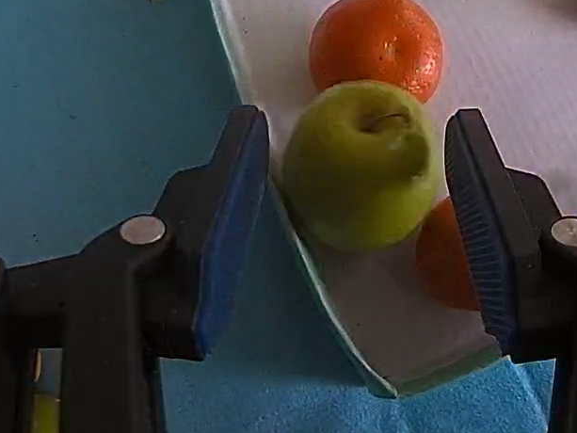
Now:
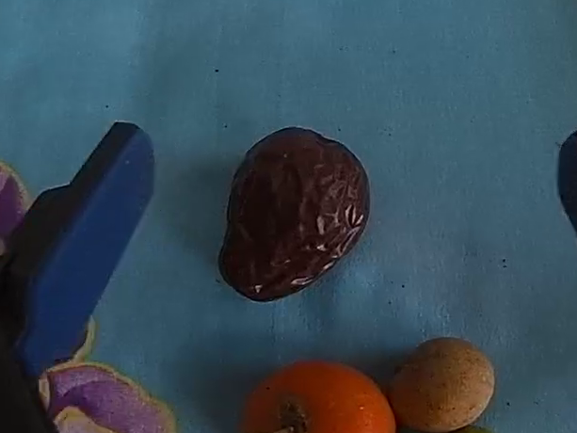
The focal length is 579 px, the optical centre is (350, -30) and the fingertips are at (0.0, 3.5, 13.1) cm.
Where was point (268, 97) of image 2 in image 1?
out of view
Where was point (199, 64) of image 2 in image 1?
out of view
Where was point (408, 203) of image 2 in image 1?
out of view
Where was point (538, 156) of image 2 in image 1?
[52, 131]
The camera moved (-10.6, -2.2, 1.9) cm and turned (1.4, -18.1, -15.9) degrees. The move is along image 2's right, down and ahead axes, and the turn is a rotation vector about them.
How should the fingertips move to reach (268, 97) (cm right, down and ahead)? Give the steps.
In image 1: out of view, so can't triangulate
Depth by eye ~ 16.8 cm
Right of the camera = (x - centre x) * depth / focal length = (268 - 350) * 16.8 / 579 = -2.4 cm
Down from the camera = (y - centre y) * depth / focal length = (97 - (-30)) * 16.8 / 579 = 3.7 cm
From the fingertips = (right, down, depth) - fingertips = (-2.4, 3.7, 16.8) - (0.0, 3.5, 13.1) = (-2.4, 0.2, 3.7) cm
Is that point where the fingertips would close? no
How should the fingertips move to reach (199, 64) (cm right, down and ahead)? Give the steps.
In image 1: out of view, so can't triangulate
Depth by eye ~ 17.2 cm
Right of the camera ~ -4.7 cm
Down from the camera ~ 2.9 cm
From the fingertips = (right, down, depth) - fingertips = (-4.7, 2.9, 17.2) - (0.0, 3.5, 13.1) = (-4.7, -0.6, 4.1) cm
Is that point where the fingertips would close? no
